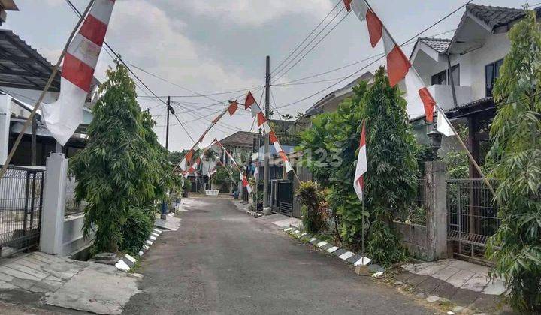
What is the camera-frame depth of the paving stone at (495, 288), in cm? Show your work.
Edge pixels: (483, 289), (505, 289)
Actual size parallel to the image plane ≈ 36.0 cm
Size in the image = 505 - 483 = 22 px
Focal length ≈ 420 px
Distance = focal length * actual size / size in the image = 420 * 36.0 / 22 = 687.3 cm
